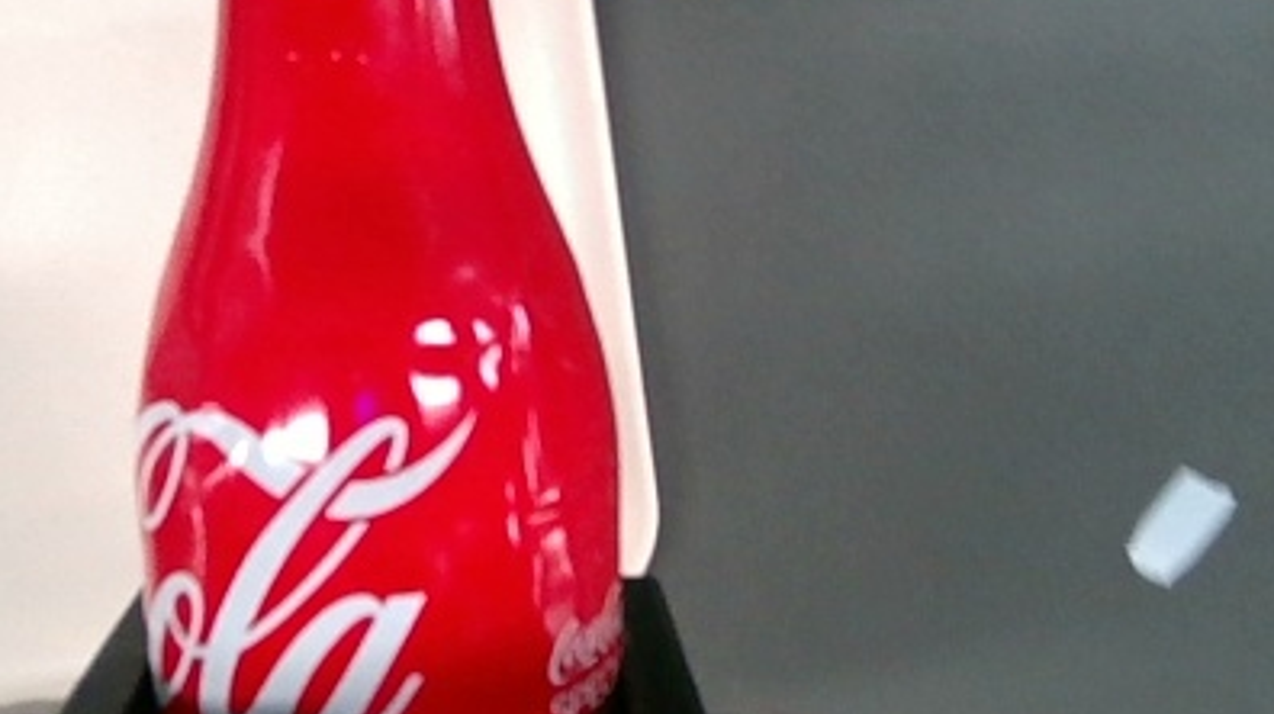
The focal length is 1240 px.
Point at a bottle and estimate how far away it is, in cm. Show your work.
Position in the image: (361, 371)
Edge pixels: (156, 323), (587, 307)
Apparent size = √((587 − 156)² + (323 − 307)²) = 431 px
Actual size ≈ 4.1 cm
Distance = focal length × actual size / apparent size = 1240 × 4.1 / 431 = 11.8 cm
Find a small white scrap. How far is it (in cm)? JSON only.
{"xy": [1175, 529], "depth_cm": 33.0}
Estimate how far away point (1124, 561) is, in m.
0.331
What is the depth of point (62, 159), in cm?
30.1
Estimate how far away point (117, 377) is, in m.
0.310
